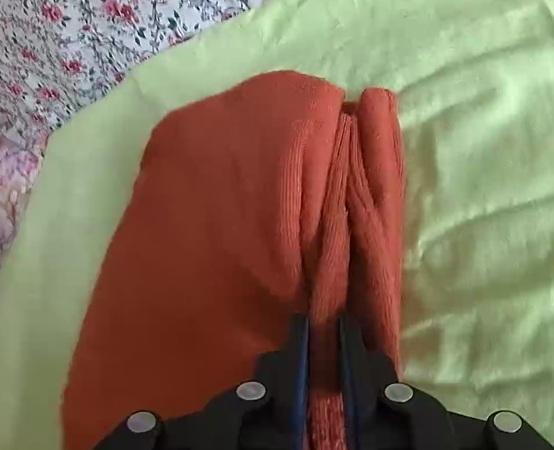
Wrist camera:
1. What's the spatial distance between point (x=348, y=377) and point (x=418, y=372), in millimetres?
About 37 mm apart.
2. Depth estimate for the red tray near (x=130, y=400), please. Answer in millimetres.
This image doesn't seem to have a red tray in it.
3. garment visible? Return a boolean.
True
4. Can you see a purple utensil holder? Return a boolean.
False
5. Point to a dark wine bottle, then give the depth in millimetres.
I don't see a dark wine bottle.
